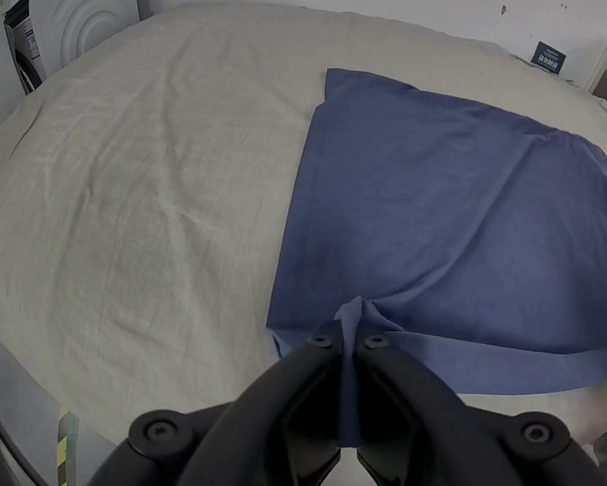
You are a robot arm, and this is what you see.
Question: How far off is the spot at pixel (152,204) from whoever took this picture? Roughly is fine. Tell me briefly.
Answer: Around 24 centimetres.

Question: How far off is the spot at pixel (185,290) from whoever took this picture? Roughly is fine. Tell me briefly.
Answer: Around 20 centimetres.

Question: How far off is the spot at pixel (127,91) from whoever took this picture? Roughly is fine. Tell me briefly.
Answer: Around 35 centimetres.

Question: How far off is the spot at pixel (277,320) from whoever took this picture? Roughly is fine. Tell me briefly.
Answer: Around 19 centimetres.

